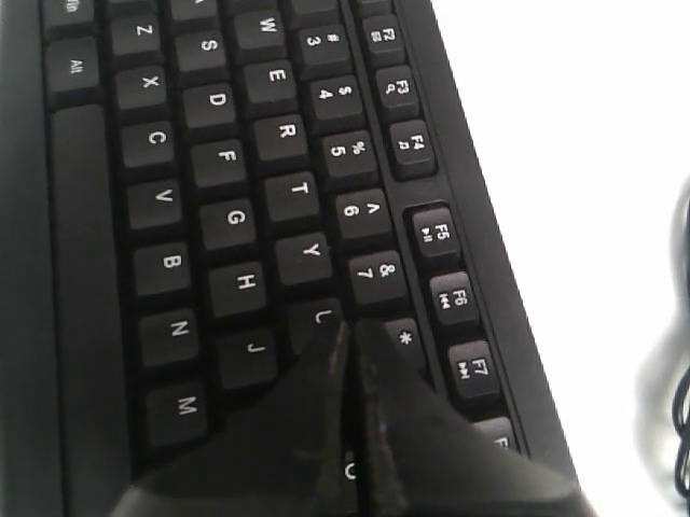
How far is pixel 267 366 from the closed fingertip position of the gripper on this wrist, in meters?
0.028

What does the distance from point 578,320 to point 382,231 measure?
0.227 ft

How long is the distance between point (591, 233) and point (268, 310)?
0.107 m

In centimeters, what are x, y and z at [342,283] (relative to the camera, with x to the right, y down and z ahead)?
(-0.1, 1.3, 14.7)

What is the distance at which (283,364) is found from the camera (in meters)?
0.139

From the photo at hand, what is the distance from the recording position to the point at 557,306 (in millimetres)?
167

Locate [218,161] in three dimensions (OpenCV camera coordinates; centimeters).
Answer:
(-3.7, -2.2, 15.6)

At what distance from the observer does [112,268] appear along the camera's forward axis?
0.146 metres

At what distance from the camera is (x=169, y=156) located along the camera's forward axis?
15.6 cm

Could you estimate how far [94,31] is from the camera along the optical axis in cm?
17.0

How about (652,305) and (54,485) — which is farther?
(652,305)

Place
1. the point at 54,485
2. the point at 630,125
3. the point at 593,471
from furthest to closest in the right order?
the point at 630,125 > the point at 593,471 > the point at 54,485

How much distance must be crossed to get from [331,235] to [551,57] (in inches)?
4.26

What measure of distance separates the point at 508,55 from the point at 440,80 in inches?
1.50

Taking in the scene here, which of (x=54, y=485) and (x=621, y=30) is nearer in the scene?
(x=54, y=485)

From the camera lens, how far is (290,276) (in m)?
0.146

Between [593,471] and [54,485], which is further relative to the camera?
[593,471]

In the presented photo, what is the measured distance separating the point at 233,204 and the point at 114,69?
6.0 centimetres

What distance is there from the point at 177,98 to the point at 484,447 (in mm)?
138

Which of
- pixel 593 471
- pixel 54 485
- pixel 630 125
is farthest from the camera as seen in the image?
pixel 630 125

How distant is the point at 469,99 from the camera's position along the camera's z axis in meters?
0.186

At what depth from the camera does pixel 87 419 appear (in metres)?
0.135

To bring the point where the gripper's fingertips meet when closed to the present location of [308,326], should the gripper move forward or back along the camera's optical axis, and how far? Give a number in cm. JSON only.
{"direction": "forward", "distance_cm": 2.2}

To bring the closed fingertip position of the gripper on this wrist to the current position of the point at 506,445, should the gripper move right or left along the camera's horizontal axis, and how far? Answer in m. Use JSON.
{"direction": "right", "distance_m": 0.039}

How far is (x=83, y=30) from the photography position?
6.68 inches

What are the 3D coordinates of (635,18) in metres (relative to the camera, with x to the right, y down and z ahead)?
(0.108, -0.080, 0.198)

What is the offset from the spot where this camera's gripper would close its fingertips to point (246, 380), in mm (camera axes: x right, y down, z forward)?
(-27, 4, 17)
